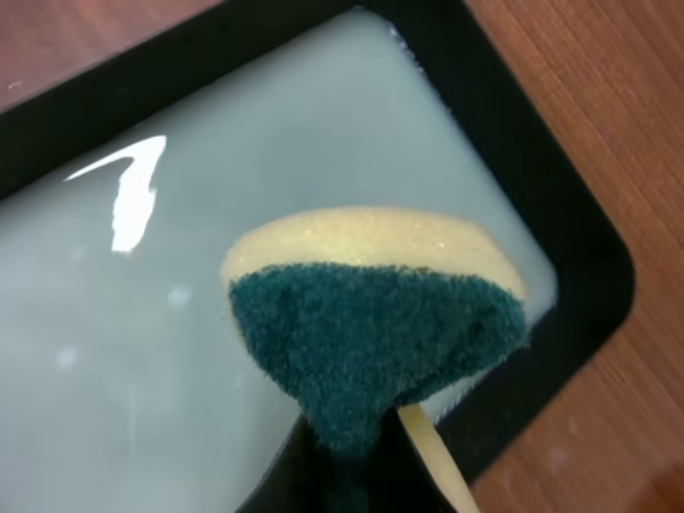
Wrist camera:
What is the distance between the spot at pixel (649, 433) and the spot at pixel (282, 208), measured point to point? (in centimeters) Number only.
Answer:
22.0
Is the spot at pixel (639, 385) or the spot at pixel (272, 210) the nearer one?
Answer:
spot at pixel (272, 210)
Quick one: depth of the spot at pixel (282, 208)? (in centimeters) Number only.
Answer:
19.5
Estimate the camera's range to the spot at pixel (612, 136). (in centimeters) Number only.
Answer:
25.5
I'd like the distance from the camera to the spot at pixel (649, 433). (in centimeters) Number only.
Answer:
23.5
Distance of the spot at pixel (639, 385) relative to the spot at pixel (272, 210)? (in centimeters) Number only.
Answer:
20.9
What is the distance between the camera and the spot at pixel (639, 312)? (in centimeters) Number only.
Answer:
24.4
